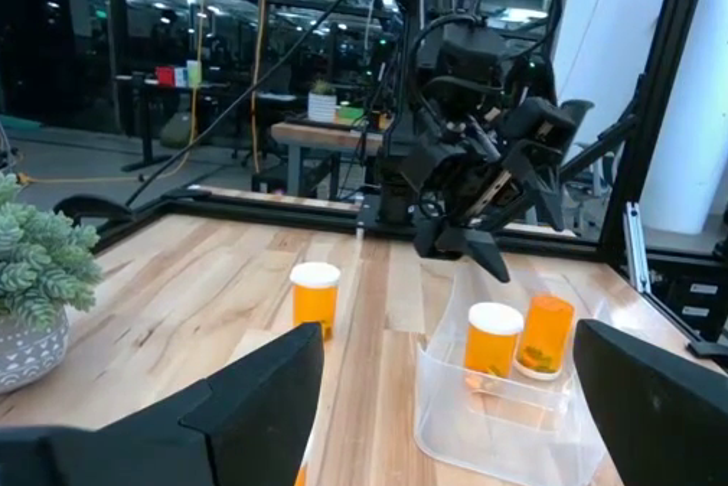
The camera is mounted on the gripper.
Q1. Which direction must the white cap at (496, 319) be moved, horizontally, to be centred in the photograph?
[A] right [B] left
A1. [B]

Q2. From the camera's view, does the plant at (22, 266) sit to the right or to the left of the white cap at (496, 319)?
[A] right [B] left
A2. [B]

